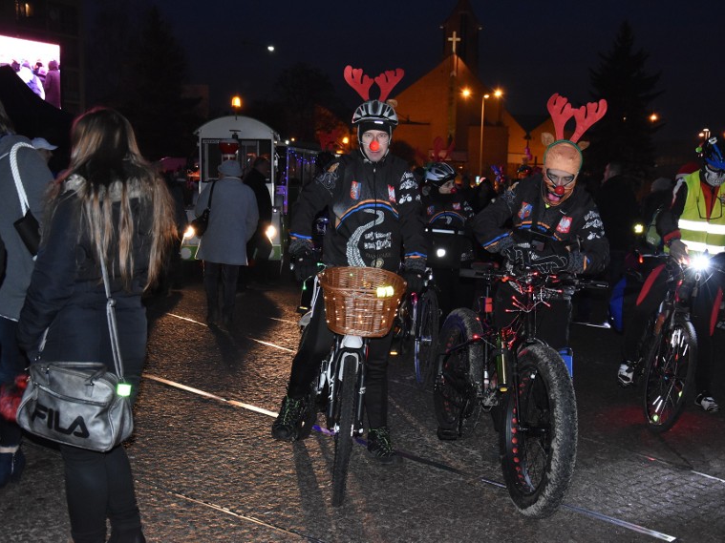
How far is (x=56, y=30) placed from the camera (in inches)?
2966

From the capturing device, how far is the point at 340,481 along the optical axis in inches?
172

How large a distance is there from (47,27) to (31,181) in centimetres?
7924

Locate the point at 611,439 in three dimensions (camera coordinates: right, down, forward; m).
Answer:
(1.91, 1.29, 5.86)

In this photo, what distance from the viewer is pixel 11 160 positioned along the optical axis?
414 centimetres

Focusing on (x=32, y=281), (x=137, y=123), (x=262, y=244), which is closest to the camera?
(x=32, y=281)

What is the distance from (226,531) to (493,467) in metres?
1.93

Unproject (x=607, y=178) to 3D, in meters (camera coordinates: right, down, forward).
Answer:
(3.54, -1.34, 11.07)

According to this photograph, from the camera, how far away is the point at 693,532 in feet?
14.1

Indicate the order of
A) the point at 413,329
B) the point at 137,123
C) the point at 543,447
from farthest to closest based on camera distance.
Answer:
the point at 137,123
the point at 413,329
the point at 543,447

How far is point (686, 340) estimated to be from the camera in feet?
19.5

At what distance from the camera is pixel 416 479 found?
192 inches

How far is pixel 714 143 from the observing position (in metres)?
6.28

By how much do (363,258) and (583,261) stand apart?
1.38 meters

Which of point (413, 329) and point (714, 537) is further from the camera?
point (413, 329)

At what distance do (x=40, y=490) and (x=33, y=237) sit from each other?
160 cm

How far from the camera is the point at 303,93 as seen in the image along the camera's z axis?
6584 centimetres

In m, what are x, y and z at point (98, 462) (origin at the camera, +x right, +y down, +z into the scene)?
(-1.16, 0.84, 3.41)

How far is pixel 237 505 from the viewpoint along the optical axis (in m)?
4.38

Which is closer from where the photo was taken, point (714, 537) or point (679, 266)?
point (714, 537)

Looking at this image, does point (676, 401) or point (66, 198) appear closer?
point (66, 198)

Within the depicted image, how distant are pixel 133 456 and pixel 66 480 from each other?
1.70 m

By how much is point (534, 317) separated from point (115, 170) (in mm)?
2599
